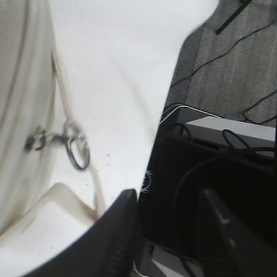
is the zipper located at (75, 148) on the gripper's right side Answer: nope
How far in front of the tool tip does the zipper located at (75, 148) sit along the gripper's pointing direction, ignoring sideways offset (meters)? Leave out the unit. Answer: 0.123
